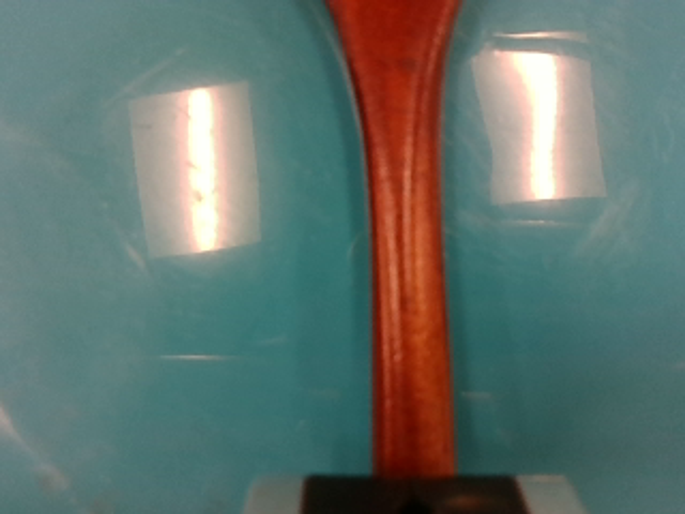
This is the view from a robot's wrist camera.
Tell me the distance from the camera to the surface at (x=185, y=296). In meters, please. A rough figure will do.
0.08
For this image, determine the depth of the surface at (x=210, y=255). In meters, please. A rough figure will do.
0.08
What's the depth of the surface at (x=73, y=88) in this frame, in meters? A rough figure will do.
0.08
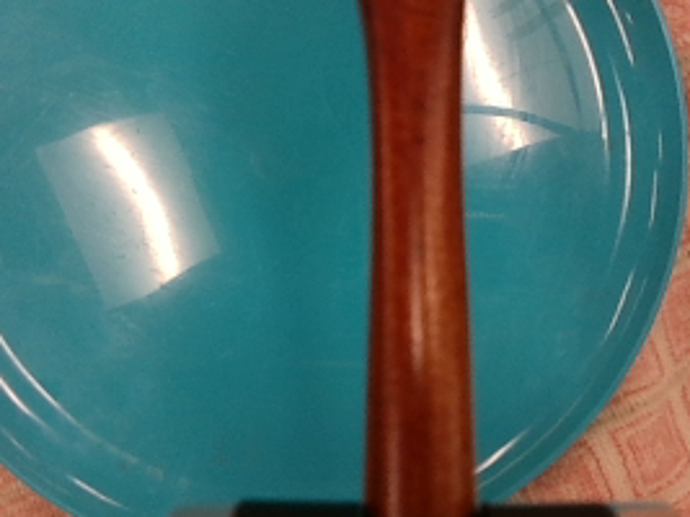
Tell me the distance from the camera to the surface at (x=644, y=16). In meters, please. A rough figure will do.
0.17
For this image, determine the depth of the surface at (x=169, y=345). In meters, please. A rough figure will do.
0.18
What's the depth of the surface at (x=133, y=376) in this frame, in meters? A rough figure will do.
0.18
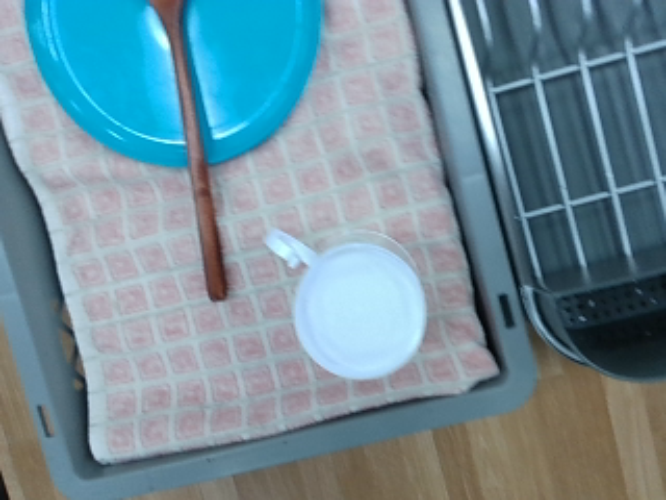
Tell me the distance from the camera to the surface at (x=107, y=255). In meters, please. A rough figure will do.
0.40
For this image, determine the depth of the surface at (x=175, y=382). In meters, please. A rough figure will do.
0.41
What's the depth of the surface at (x=306, y=334) in this frame, in meters? A rough figure will do.
0.32
